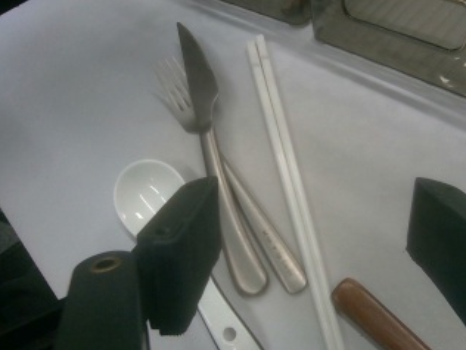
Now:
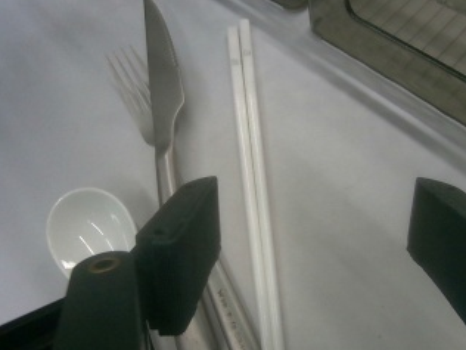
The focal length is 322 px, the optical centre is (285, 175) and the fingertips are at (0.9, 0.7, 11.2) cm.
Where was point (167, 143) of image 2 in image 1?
[209, 124]
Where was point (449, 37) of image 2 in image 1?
[426, 20]
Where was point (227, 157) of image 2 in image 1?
[258, 135]
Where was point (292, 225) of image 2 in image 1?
[319, 178]
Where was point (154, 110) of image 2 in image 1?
[194, 101]
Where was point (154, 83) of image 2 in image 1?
[193, 81]
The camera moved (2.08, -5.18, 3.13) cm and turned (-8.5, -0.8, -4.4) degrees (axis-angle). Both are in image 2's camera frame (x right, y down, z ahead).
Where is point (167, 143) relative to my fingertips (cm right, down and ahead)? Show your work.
Match in image 1: (209, 124)
Lens distortion: small
Corrected for the turn = (209, 124) rotated by (8.5, 0.8, 4.4) degrees = (217, 68)
Parallax in y = 68 − 143 = -75 px
Pixels from centre = 68 − 175 = -107 px
Depth = (focal length × move down − pixels from centre × move ahead) / parallax = (322 × (-5.18) − (-107) × 3.13) / (-75) = (-1667.96 − (-334.91)) / (-75) = -1333.05 / (-75) = 17.8 cm
Right of the camera = (x − centre x) × depth / focal length = (167 − 285) × 17.8 / 322 = -6.5 cm
Down from the camera = (y − centre y) × depth / focal length = (143 − 175) × 17.8 / 322 = -1.8 cm
From the fingertips = (right, down, depth) − fingertips = (-6.5, -1.8, 17.8) − (0.9, 0.7, 11.2) = (-7.4, -2.5, 6.6) cm
Between the fingers? no
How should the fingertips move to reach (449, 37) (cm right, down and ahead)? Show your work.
Match in image 1: (426, 20)
Lens distortion: small
Corrected for the turn = (426, 20) rotated by (8.5, 0.8, 4.4) degrees = (458, -32)
Parallax in y = -32 − 37 = -69 px
Pixels from centre = -32 − 175 = -207 px
Depth = (focal length × move down − pixels from centre × move ahead) / parallax = (322 × (-5.18) − (-207) × 3.13) / (-69) = (-1667.96 − (-647.91)) / (-69) = -1020.05 / (-69) = 14.8 cm
Right of the camera = (x − centre x) × depth / focal length = (449 − 285) × 14.8 / 322 = 7.5 cm
Down from the camera = (y − centre y) × depth / focal length = (37 − 175) × 14.8 / 322 = -6.3 cm
From the fingertips = (right, down, depth) − fingertips = (7.5, -6.3, 14.8) − (0.9, 0.7, 11.2) = (6.6, -7.0, 3.6) cm
Between the fingers? no
